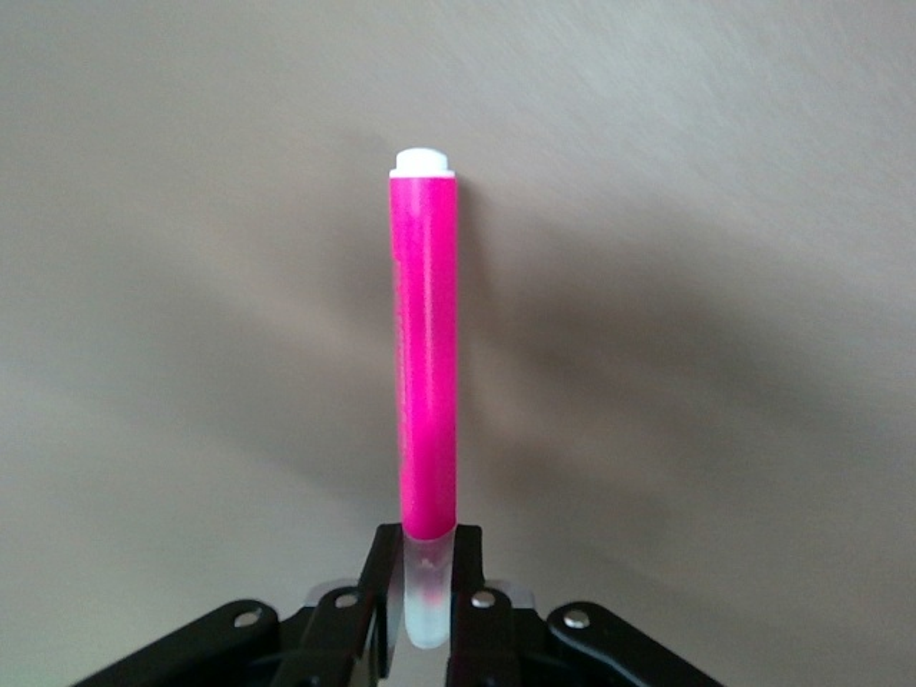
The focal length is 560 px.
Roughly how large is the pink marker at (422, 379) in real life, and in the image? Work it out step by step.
Physical size ≈ 13.2 cm
Endpoints: (422, 149), (422, 646)
Size in pixels = 646 − 149 = 497 px
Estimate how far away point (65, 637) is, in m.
0.268
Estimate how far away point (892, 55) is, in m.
0.124
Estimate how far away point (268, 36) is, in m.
0.157
